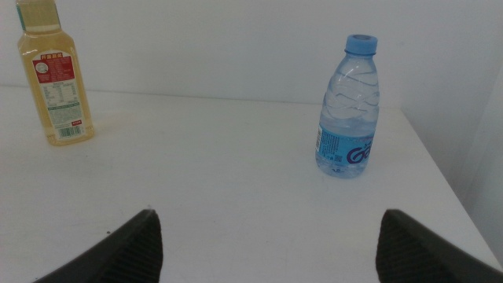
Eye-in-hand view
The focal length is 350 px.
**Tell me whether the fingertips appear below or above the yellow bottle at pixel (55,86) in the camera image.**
Below.

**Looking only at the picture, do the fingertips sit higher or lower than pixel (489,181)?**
Lower.

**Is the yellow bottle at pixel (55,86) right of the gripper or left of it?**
Left.

